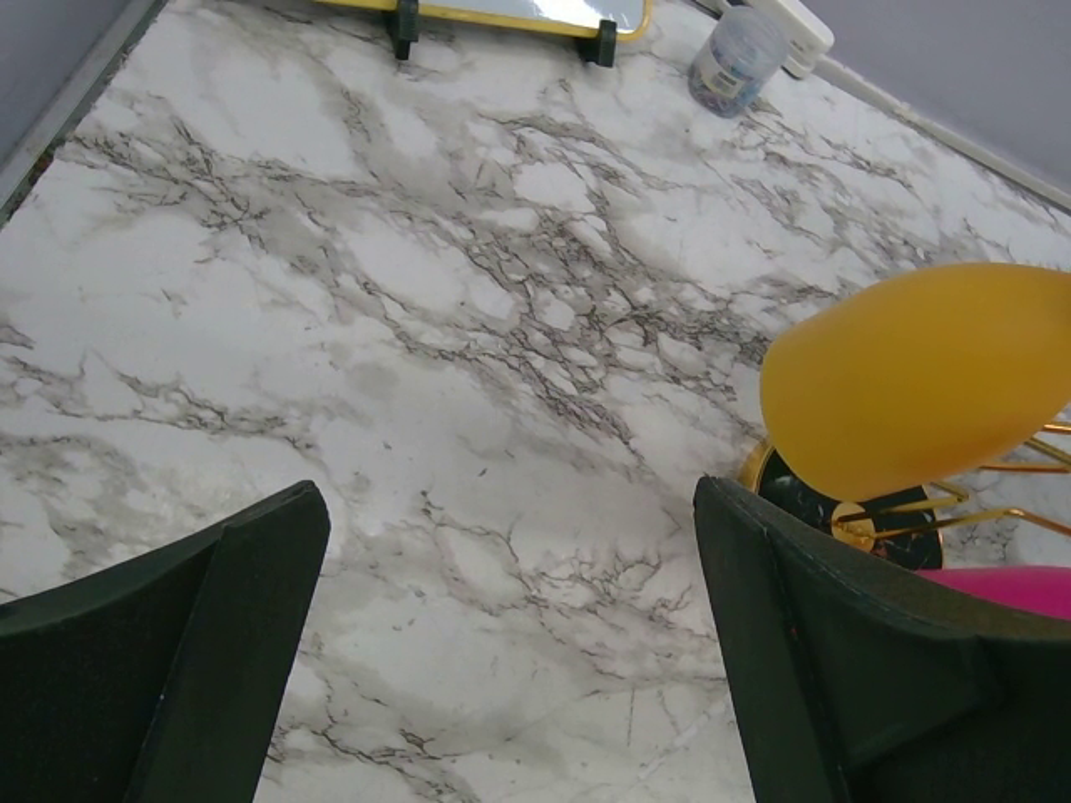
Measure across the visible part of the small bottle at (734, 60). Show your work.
Physical size ≈ 5.5 cm
Opposite edges: (706, 41), (766, 81)
Size in pixels = √((766 − 706)² + (81 − 41)²) = 72 px
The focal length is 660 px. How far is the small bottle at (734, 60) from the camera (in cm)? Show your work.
Depth = focal length × physical size ÷ size in pixels = 660 × 5.5 ÷ 72 = 50.4 cm
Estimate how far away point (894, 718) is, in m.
0.068
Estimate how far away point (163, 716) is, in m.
0.083
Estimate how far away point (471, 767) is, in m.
0.325
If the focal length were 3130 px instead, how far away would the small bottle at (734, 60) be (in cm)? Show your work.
Depth = focal length × physical size ÷ size in pixels = 3130 × 5.5 ÷ 72 = 239.1 cm
